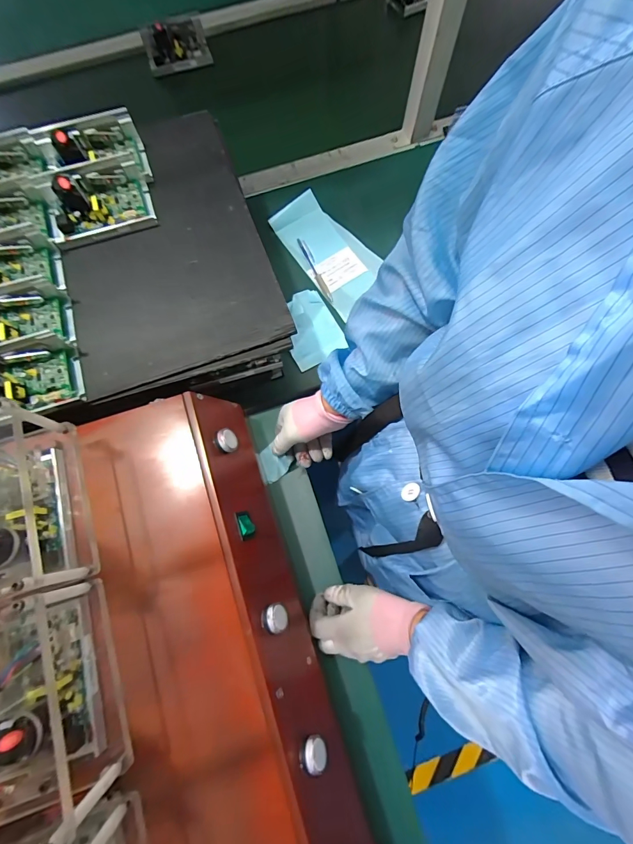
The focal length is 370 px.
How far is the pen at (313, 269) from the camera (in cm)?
64.2
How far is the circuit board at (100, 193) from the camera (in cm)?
48.6
